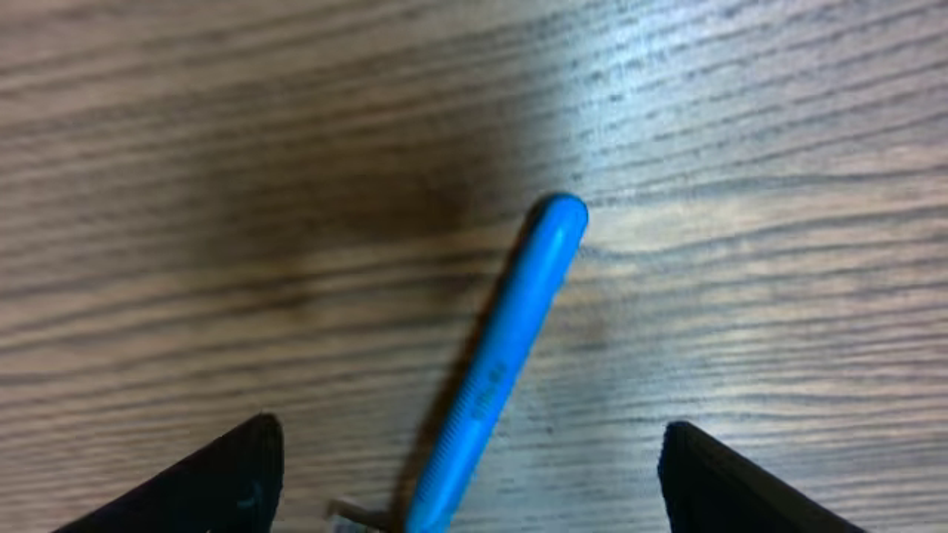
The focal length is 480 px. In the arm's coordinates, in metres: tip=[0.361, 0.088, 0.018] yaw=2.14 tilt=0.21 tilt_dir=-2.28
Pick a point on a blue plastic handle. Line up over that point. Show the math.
Blue plastic handle: at (510, 326)
Going straight down, the gripper lands at: (477, 390)
Offset right in the picture: about 0.007 m
Offset up in the picture: about 0.016 m
Picture right, in the arm's axes = (cos(yaw), sin(yaw)) = (cos(2.14), sin(2.14)) = (-0.539, 0.842)
Picture up, in the arm's axes = (-sin(yaw), cos(yaw)) = (-0.842, -0.539)
Move = offset right * picture right + offset up * picture up = 0.007 * (-0.539, 0.842) + 0.016 * (-0.842, -0.539) = (-0.017, -0.003) m
Goal = tip + move = (0.361, 0.088) + (-0.017, -0.003) = (0.344, 0.085) m
Length of the move = sqrt((-0.017)^2 + (-0.003)^2) = 0.017 m
Already lined up (within 0.02 m)? 0.017 < 0.02, so yes
